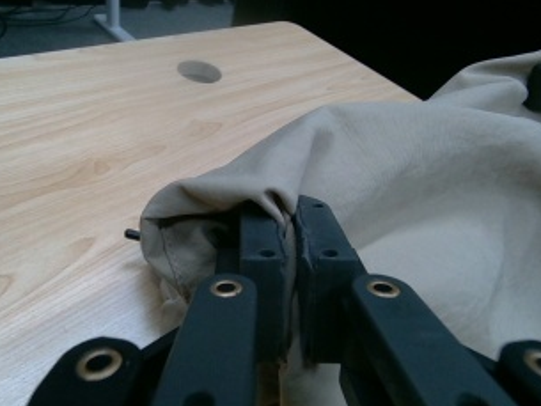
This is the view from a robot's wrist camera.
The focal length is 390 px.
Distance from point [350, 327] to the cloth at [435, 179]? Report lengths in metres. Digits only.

0.105

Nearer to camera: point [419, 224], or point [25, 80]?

point [419, 224]

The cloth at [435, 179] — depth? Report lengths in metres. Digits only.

0.162

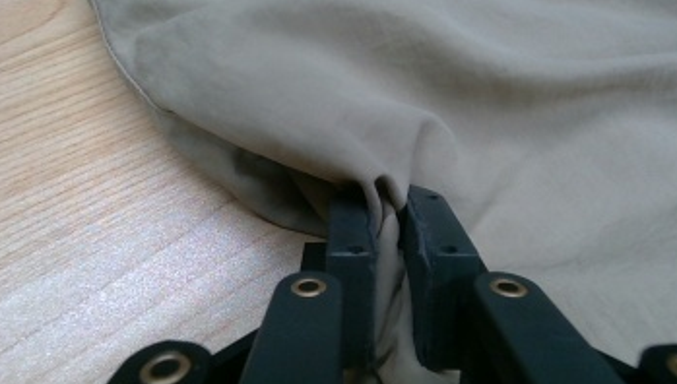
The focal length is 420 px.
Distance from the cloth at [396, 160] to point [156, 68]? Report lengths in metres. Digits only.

0.062

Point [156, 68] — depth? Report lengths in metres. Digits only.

0.102

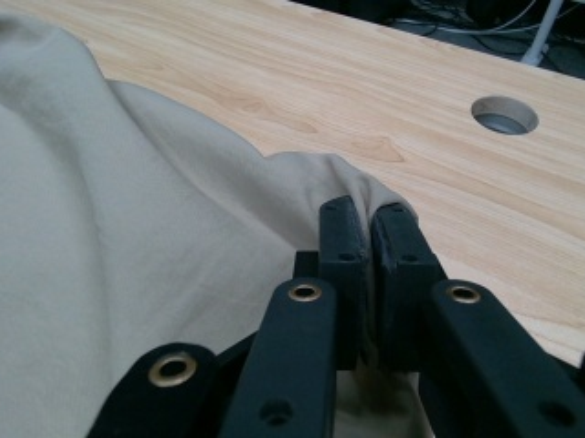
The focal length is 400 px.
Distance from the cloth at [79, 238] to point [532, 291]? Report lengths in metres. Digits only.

0.209

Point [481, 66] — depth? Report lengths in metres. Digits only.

0.336

